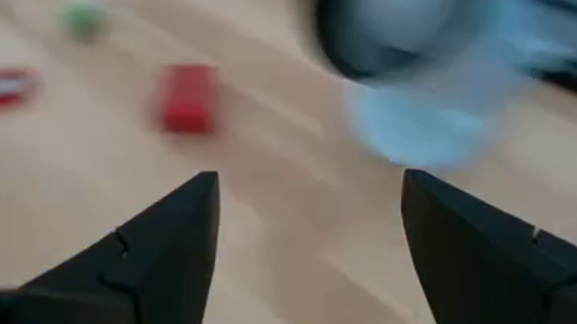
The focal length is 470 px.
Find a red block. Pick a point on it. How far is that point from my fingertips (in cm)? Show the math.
Where the fingertips would meet: at (317, 192), depth ~ 10.9 cm
Red block: at (189, 96), depth ~ 39.2 cm
Ahead = object depth - fingertip depth = 39.2 - 10.9 = 28.3 cm
Right of the fingertips ~ -7.8 cm
Down from the fingertips ~ -3.1 cm
Total distance = sqrt(ahead**2 + right**2 + down**2) = sqrt(28.3**2 + (-7.8)**2 + (-3.1)**2) = 29.5 cm
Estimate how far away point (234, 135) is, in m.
0.40
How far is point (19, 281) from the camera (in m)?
0.33
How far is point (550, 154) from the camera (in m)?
0.36
